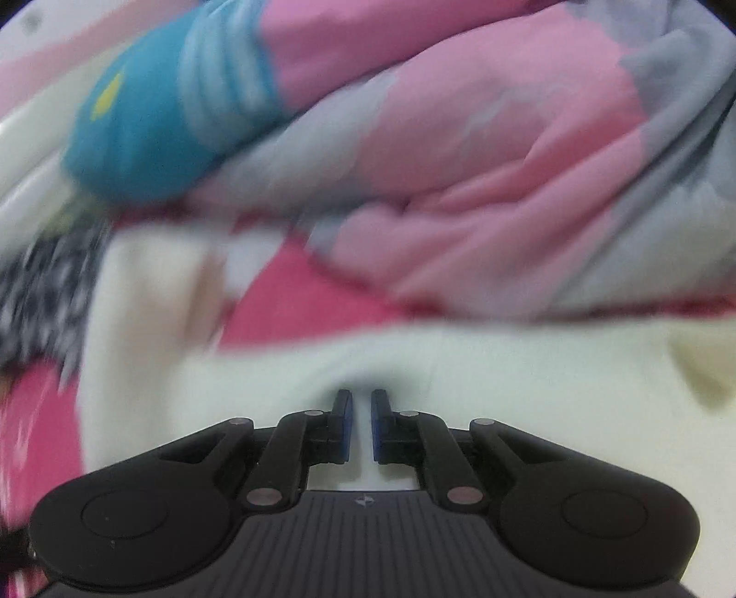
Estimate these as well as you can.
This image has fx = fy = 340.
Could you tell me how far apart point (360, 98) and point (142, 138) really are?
21.2 centimetres
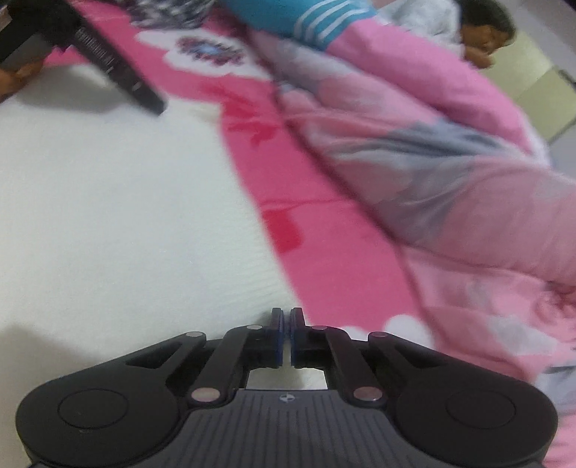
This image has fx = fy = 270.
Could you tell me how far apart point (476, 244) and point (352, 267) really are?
15.7 centimetres
